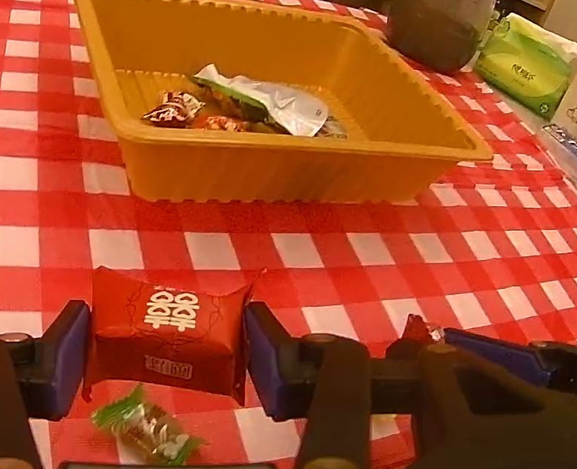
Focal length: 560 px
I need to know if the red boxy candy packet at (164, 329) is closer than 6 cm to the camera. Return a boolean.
false
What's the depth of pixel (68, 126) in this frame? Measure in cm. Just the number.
34.2
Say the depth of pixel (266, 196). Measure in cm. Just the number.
35.3
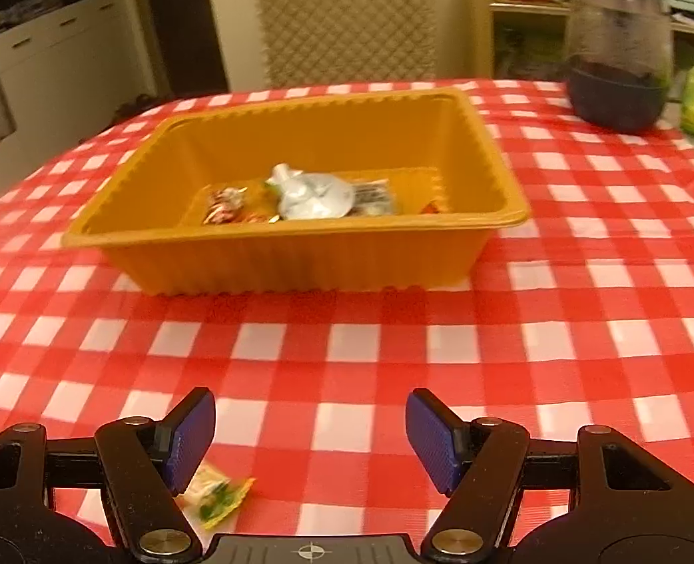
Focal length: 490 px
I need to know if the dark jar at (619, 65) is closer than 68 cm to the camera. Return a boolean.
true
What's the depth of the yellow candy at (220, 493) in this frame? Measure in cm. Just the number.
20.1
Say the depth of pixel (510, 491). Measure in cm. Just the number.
7.0
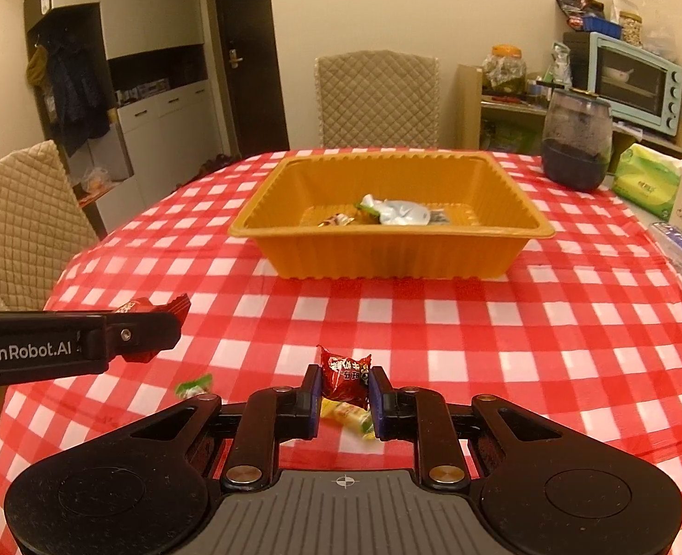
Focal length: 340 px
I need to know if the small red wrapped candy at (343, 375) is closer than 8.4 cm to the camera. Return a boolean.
false
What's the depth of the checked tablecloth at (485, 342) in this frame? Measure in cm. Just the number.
24.7
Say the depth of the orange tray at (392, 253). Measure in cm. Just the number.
28.7
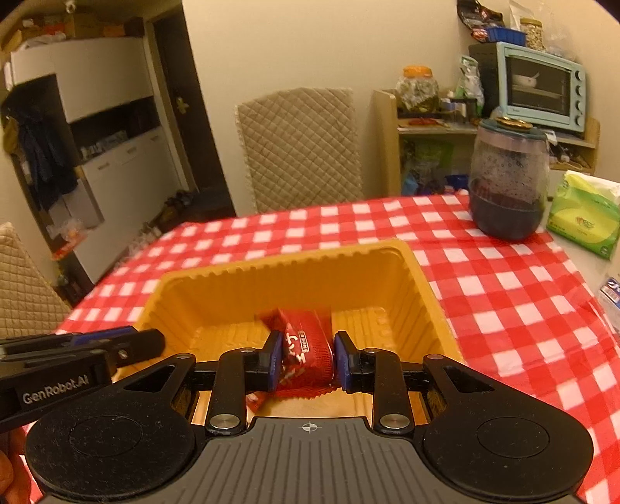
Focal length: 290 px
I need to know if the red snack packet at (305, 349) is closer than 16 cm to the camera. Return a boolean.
true
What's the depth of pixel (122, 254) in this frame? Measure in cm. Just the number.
203.7
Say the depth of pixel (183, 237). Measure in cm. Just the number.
52.3
